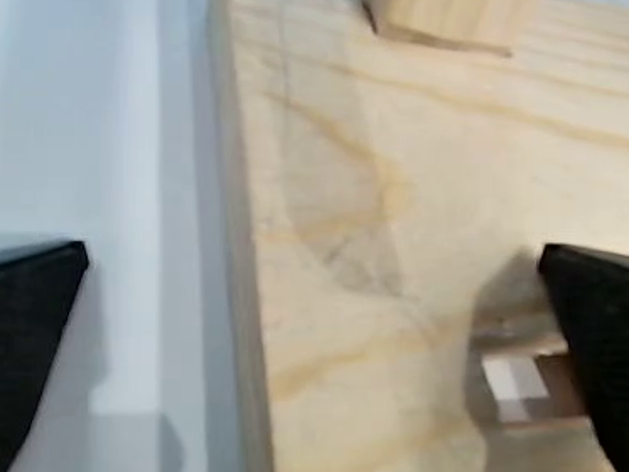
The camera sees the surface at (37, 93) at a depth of 12.1cm.
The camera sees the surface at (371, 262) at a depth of 9.4cm.
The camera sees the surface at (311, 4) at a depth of 12.8cm.
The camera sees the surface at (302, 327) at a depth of 8.3cm.
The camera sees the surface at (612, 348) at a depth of 7.6cm.
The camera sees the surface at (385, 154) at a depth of 10.9cm.
